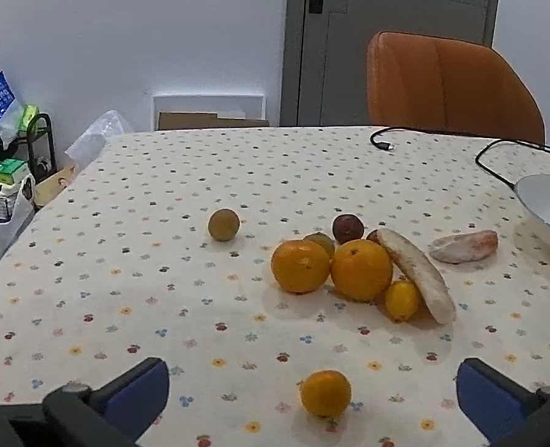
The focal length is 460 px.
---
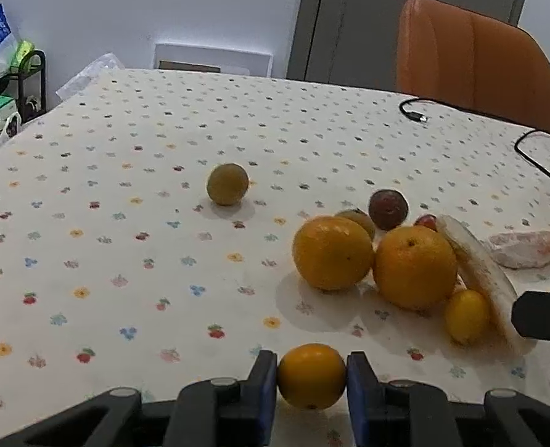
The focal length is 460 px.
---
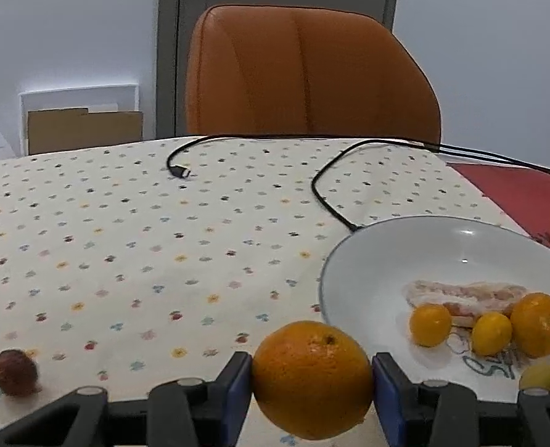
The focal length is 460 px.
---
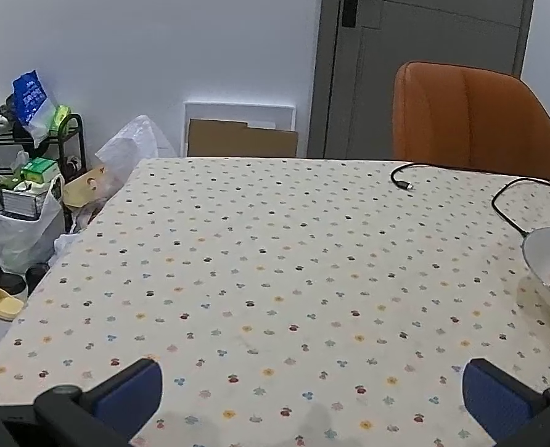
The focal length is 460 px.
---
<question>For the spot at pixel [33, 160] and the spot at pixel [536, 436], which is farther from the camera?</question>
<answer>The spot at pixel [33, 160]</answer>
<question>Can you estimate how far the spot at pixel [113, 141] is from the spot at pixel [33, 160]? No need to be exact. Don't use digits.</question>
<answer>Thirty-six centimetres</answer>
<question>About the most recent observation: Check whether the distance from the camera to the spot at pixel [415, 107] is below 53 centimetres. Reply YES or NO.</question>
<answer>NO</answer>
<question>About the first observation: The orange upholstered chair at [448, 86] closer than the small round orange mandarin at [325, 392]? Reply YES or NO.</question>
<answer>NO</answer>
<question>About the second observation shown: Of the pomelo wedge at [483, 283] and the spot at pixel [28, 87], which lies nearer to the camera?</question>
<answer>The pomelo wedge at [483, 283]</answer>
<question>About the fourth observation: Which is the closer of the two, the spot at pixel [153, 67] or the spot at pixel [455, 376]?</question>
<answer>The spot at pixel [455, 376]</answer>
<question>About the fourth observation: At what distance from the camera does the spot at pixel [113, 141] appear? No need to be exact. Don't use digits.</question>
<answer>One hundred seventy-one centimetres</answer>
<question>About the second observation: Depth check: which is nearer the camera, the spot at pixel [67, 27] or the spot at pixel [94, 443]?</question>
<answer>The spot at pixel [94, 443]</answer>
